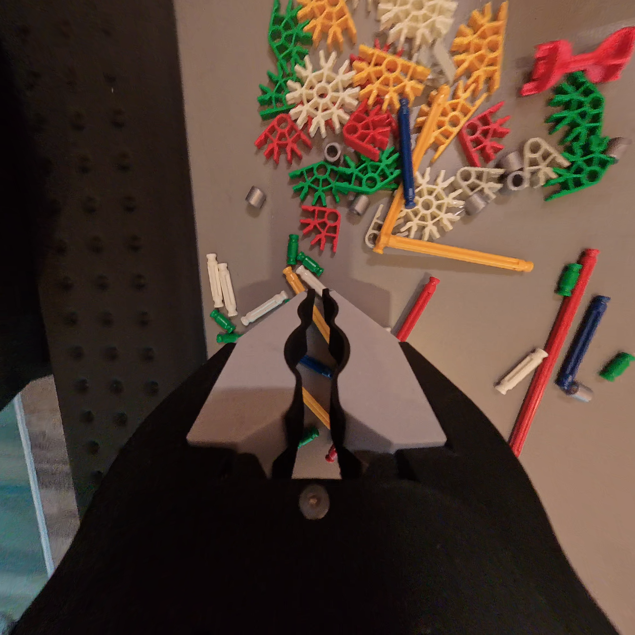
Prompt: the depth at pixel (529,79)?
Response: 13.8 cm

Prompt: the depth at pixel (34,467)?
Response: 143.1 cm

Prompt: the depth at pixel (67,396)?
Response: 17.0 cm

